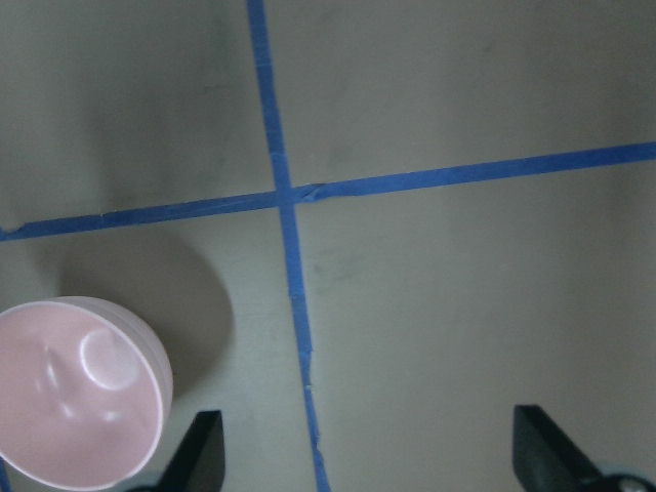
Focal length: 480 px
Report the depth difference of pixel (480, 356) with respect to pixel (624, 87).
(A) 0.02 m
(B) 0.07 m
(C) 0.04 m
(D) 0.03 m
C

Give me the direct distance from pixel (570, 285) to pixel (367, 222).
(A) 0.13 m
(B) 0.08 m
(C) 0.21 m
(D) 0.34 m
A

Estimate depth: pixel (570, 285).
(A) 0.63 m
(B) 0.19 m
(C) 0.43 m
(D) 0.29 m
D

